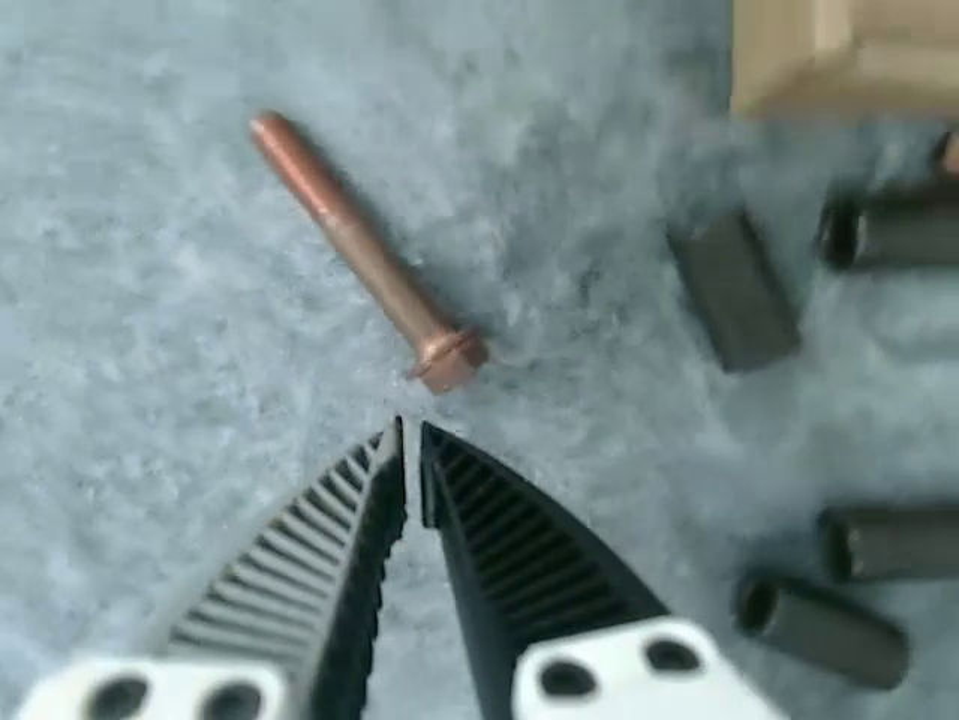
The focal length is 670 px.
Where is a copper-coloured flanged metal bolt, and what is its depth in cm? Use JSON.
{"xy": [364, 251], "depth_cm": 15.0}
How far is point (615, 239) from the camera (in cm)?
15.1
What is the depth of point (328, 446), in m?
0.16
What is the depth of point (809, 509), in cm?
15.5
